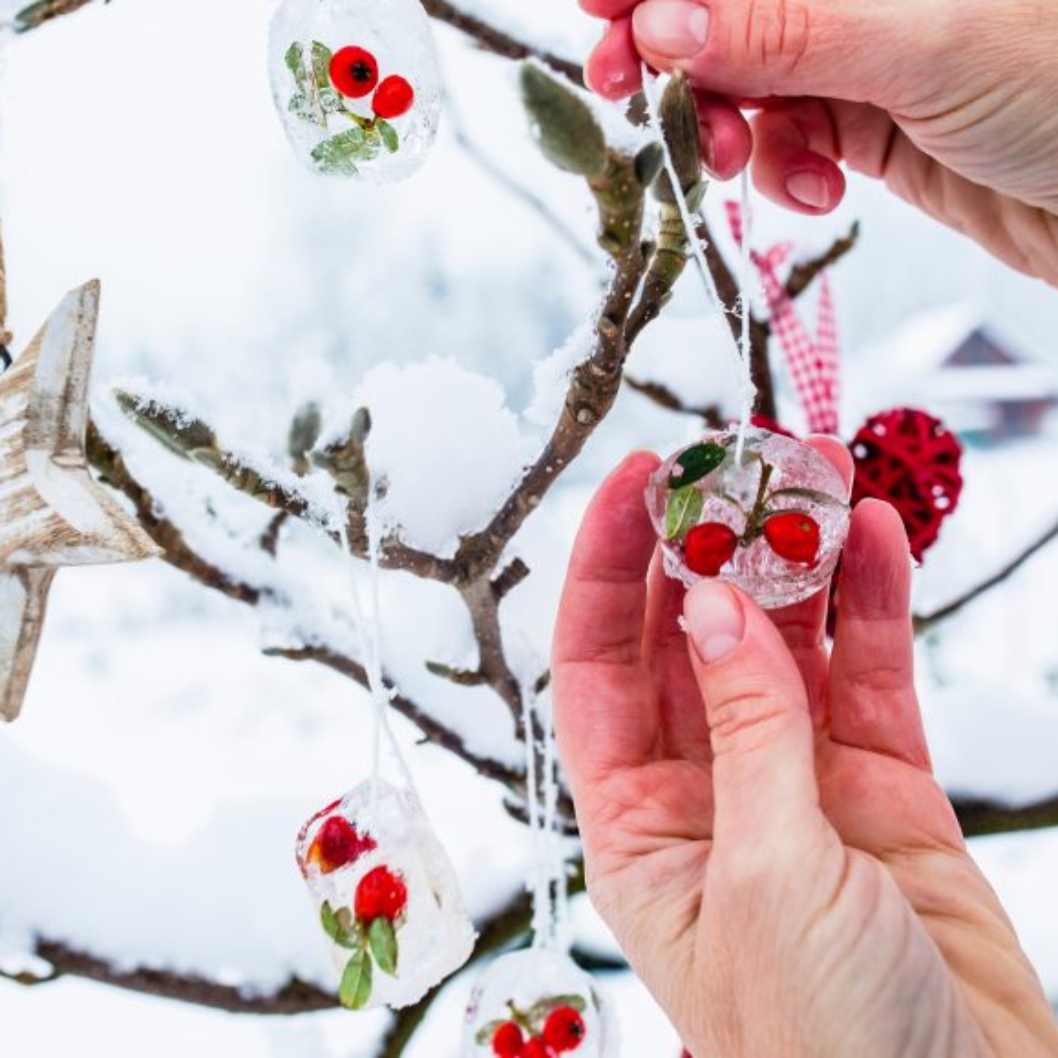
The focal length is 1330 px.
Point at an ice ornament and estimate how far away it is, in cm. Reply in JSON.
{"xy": [357, 72], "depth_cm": 26.3}
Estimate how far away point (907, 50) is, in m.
0.294
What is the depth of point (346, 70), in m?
0.263
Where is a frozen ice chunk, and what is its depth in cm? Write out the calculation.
Pixel: (384, 896)
Endpoints: (353, 788), (415, 1002)
Span in pixels = √((415 - 353)² + (1002 - 788)²) = 223 px
Real span ≈ 4.8 cm
Distance from the camera = focal length · real span / span in pixels = 1330 · 4.8 / 223 = 28.6 cm
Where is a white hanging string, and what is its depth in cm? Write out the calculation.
Pixel: (706, 269)
Endpoints: (644, 68), (739, 459)
Span in pixels = √((739 - 644)² + (459 - 68)²) = 402 px
Real span ≈ 7.9 cm
Distance from the camera = focal length · real span / span in pixels = 1330 · 7.9 / 402 = 26.1 cm
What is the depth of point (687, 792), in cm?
32.3
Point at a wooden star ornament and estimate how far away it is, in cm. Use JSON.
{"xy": [4, 485], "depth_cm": 27.0}
